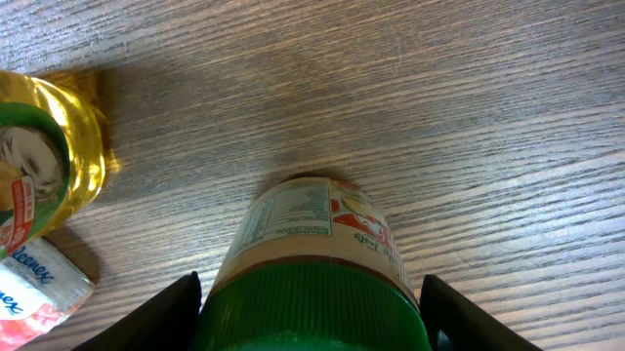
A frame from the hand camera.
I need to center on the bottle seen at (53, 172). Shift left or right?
Left

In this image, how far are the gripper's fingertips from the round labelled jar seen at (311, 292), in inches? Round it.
Around 1 inch

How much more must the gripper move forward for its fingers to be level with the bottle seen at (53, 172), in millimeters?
Around 28 millimeters

